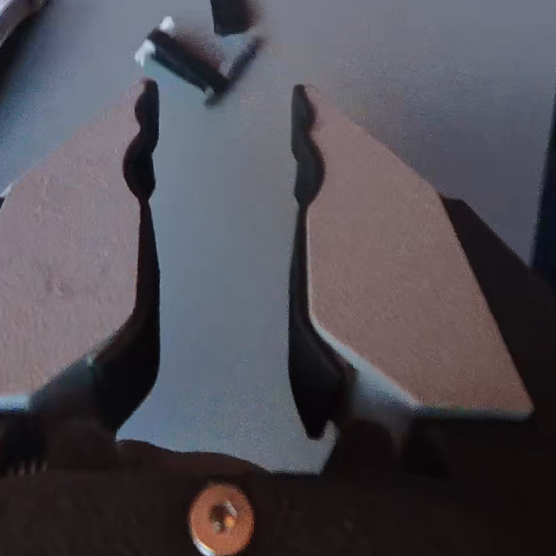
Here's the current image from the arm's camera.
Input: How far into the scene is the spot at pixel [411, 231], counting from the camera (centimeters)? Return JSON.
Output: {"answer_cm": 9.0}
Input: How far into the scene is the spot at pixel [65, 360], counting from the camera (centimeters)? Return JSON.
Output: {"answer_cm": 7.0}
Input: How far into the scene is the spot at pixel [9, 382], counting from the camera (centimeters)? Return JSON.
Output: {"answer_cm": 6.8}
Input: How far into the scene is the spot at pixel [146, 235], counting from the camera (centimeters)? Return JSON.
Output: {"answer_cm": 8.7}
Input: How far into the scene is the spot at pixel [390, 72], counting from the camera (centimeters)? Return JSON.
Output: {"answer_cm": 23.5}
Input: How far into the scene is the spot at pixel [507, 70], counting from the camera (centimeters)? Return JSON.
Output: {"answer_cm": 24.1}
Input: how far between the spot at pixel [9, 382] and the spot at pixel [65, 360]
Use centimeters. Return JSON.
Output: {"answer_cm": 0.7}
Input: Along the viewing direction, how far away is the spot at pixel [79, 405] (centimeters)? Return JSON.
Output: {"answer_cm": 7.1}
